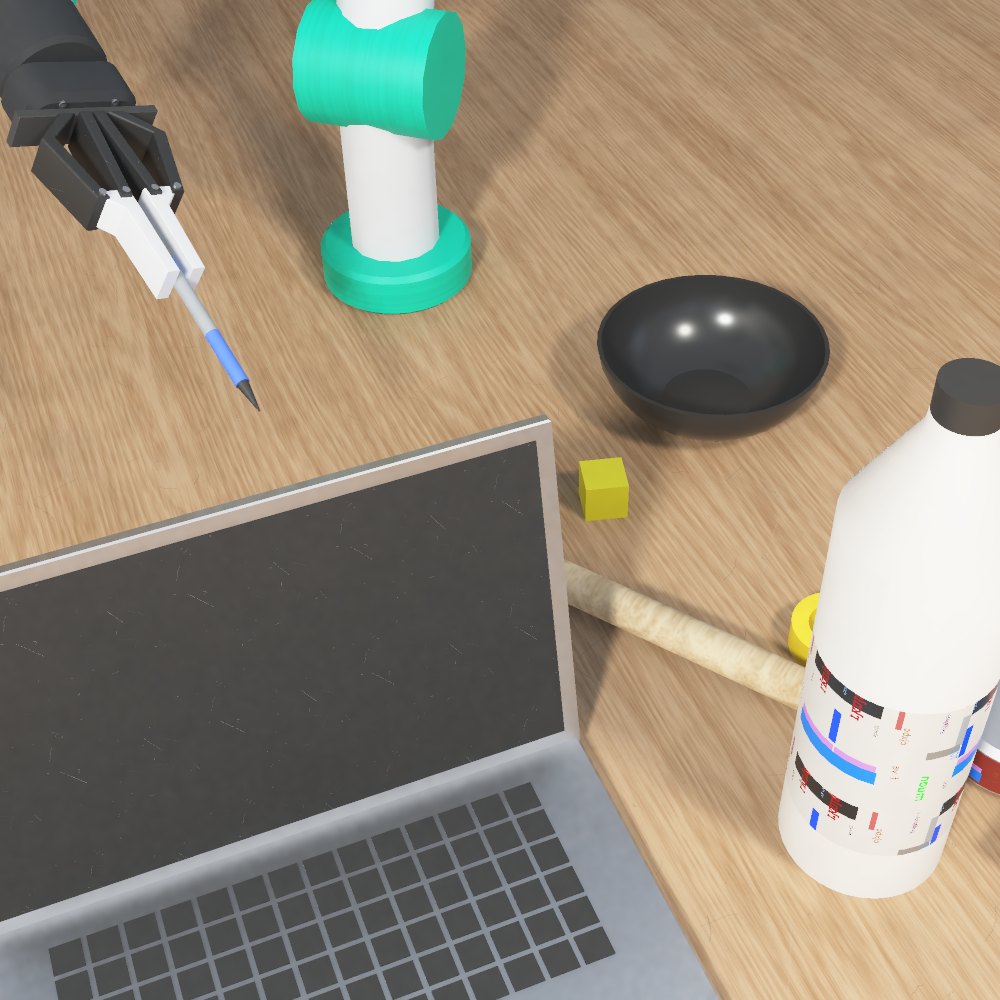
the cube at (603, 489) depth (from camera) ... 95.5 cm
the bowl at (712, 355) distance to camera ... 108.5 cm
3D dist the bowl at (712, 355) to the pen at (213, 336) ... 41.3 cm
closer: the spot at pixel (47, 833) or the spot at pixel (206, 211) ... The spot at pixel (47, 833)
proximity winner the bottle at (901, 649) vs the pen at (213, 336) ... The bottle
